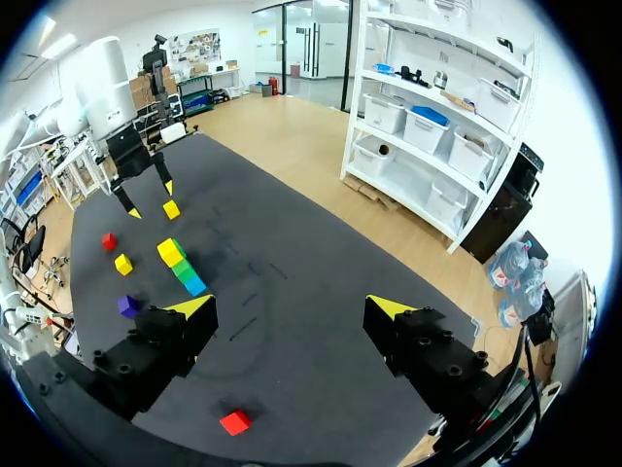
1. How far is the point at (329, 166) from me, looking through this camera? Reply in plain English.
Maybe 185 cm.
2. how far away is the point at (389, 241) from the camera in this shot
Reply in plain English.
It's 131 cm away.
3. Determine whether the point at (293, 245) is positioned at a distance of less than 20 cm from the camera. Reply YES or NO.
NO
4. How far from the camera would you say the point at (363, 95) is? Reply in plain English.
It's about 115 cm away.
5. Is it the point at (319, 263) or the point at (436, 215) that's farther from the camera? Reply in plain English.
The point at (436, 215) is further.
6. Is the point at (352, 213) more than 80 cm from where the picture was taken? Reply YES or NO.
YES
